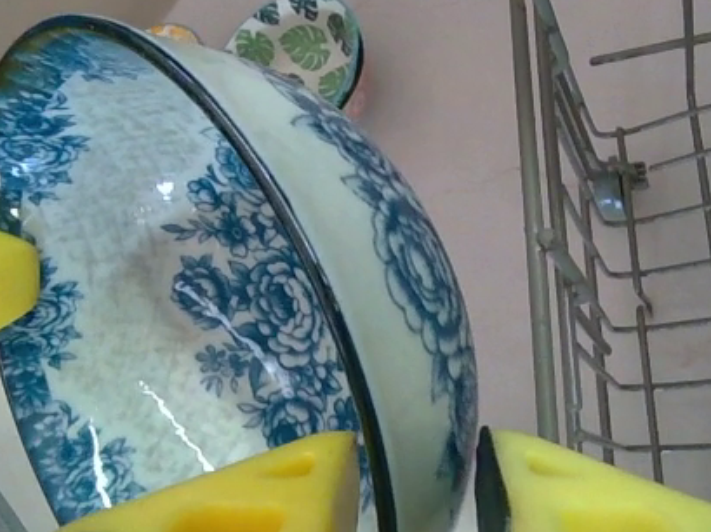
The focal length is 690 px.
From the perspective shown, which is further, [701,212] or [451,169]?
[451,169]

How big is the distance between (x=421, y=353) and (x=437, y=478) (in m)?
0.016

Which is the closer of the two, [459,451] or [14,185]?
[459,451]

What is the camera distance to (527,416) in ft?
1.272

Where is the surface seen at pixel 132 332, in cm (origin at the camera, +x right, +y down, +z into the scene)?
(-5.1, 1.5, 16.4)

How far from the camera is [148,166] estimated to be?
144 millimetres

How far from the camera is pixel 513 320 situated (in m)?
0.408

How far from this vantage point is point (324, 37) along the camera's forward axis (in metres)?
0.497

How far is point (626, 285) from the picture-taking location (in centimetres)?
38.3

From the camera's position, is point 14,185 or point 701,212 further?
point 701,212

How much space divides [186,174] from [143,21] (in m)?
0.642

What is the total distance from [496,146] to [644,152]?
0.095 metres

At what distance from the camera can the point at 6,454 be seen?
57.2 cm

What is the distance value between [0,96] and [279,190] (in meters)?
0.078

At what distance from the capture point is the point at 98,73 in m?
0.119

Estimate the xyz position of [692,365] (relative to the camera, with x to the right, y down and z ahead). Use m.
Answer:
(0.179, 0.053, 0.352)

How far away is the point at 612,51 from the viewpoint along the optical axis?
1.400 ft

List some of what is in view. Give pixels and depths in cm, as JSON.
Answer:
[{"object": "bowl", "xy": [207, 273], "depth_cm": 16.0}]
